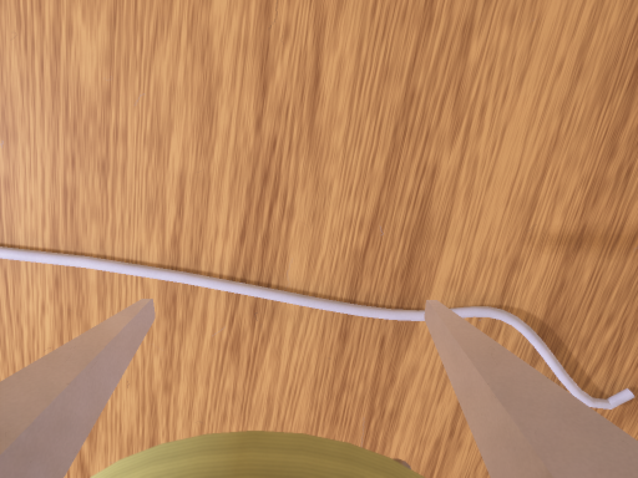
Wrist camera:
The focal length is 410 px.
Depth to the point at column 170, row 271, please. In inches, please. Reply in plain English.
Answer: Its depth is about 7.6 inches.
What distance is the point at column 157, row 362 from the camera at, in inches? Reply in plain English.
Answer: Depth: 8.3 inches.
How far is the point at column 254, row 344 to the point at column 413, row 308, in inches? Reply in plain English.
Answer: Close to 3.3 inches.
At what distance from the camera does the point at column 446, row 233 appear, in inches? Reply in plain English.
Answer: The point at column 446, row 233 sits about 7.7 inches away.
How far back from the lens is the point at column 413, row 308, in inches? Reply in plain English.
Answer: It's 8.2 inches away.
